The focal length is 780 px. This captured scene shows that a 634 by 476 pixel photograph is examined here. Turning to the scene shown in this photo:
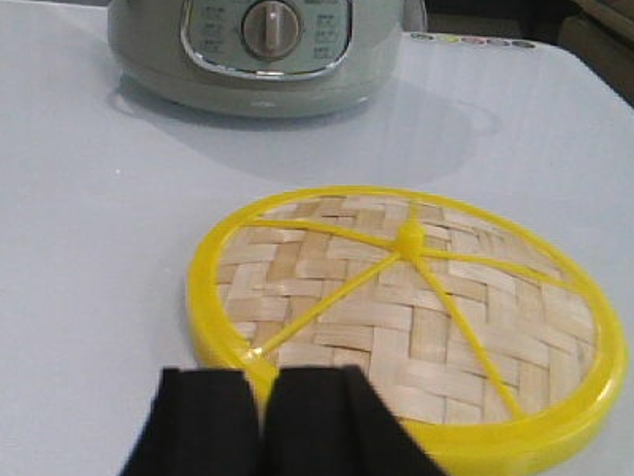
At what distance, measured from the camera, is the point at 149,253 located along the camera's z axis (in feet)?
1.450

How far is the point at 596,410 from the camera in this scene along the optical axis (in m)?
0.354

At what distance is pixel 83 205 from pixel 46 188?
0.104ft

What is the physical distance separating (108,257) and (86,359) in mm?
86

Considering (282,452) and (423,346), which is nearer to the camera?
(282,452)

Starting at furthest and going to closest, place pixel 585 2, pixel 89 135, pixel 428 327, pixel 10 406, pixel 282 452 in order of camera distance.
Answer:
1. pixel 585 2
2. pixel 89 135
3. pixel 428 327
4. pixel 10 406
5. pixel 282 452

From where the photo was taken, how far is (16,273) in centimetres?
40.9

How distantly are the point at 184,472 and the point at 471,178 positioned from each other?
0.513m

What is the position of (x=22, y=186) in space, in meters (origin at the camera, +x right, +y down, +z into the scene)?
(-0.188, -0.033, 0.487)

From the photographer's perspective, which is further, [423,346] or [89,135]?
[89,135]

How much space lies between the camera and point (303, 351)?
0.349 m

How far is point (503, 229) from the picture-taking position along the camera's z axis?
0.475m

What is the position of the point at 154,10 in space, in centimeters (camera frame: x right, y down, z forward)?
(-11.8, -16.6, 55.8)

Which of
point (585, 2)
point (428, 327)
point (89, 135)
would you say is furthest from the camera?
point (585, 2)

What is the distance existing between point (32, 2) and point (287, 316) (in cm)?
61.0

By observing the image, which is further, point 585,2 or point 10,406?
point 585,2

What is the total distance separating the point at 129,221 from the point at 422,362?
0.693ft

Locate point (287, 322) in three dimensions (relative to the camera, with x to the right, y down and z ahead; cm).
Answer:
(-1.4, 3.9, 36.2)

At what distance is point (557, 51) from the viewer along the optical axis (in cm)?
87.9

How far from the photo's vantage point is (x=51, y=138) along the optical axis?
0.548 m

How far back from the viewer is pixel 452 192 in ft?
1.827

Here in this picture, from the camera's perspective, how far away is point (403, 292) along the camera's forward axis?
0.377 m

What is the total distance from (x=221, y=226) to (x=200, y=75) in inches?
6.70
